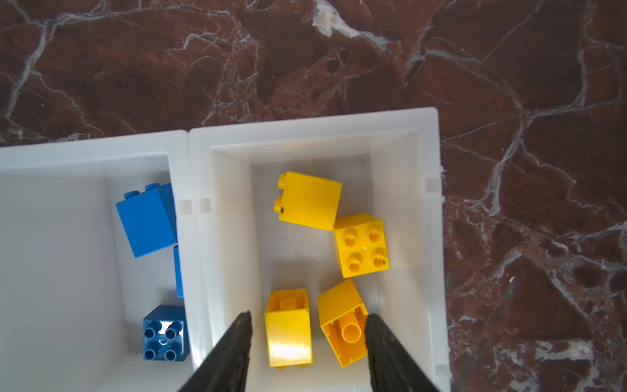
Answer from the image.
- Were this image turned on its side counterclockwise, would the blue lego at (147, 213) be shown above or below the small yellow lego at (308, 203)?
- below
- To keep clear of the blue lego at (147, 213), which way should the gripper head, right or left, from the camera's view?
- right
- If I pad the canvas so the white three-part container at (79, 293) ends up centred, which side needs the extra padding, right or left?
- left
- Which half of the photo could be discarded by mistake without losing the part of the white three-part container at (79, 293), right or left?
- right
